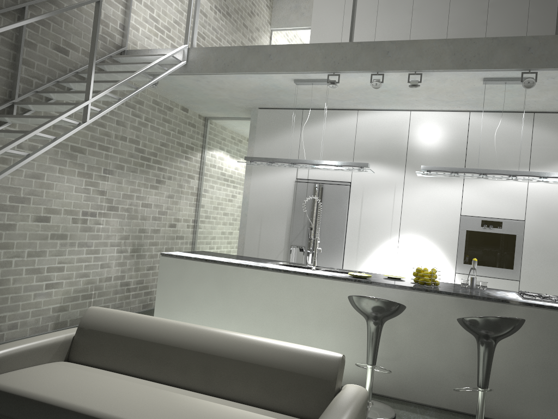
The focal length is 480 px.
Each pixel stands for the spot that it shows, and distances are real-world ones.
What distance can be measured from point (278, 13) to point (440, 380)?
8225 millimetres

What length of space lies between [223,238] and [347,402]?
5.34 meters

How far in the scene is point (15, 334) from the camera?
4747 millimetres

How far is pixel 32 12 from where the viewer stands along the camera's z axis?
4.62m

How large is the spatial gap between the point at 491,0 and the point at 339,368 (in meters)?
7.41

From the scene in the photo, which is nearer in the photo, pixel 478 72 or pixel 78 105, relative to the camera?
pixel 78 105

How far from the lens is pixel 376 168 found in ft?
20.4

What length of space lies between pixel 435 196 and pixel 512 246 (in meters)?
1.05

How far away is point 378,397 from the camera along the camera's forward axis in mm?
4161

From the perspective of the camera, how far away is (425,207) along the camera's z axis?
598cm

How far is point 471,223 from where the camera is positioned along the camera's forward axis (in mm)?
5789

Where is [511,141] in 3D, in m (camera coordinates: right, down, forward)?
(2.74, -0.80, 5.69)

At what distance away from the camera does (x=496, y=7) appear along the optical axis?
7.83 m

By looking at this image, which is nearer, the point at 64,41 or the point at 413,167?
the point at 64,41

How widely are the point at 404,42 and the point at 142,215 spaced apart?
394cm

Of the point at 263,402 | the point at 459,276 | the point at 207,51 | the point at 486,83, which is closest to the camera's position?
the point at 263,402

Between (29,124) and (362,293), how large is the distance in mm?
3350

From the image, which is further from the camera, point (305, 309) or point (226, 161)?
point (226, 161)

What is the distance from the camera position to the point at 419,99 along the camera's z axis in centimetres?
561

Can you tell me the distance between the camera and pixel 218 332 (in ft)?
9.78

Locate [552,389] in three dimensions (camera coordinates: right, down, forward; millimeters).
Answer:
(2129, 1396, 3758)

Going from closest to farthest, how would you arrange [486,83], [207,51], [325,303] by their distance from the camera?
[325,303]
[486,83]
[207,51]

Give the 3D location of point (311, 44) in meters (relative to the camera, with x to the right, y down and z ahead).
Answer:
(0.34, -1.71, 5.02)
